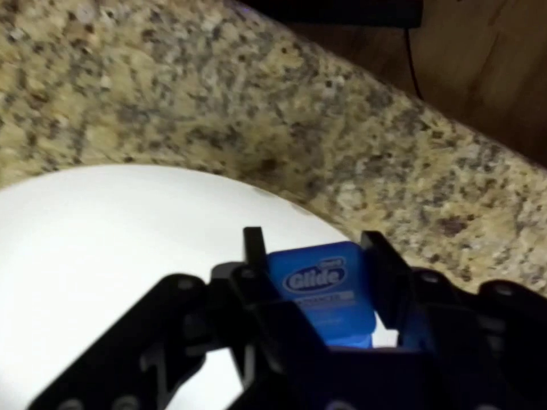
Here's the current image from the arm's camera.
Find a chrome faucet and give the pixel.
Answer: Not in view
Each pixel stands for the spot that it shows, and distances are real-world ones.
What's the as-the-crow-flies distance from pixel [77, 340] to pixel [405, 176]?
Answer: 243 millimetres
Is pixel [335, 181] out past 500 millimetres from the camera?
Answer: Nope
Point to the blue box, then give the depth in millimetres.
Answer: [321, 290], 151 millimetres
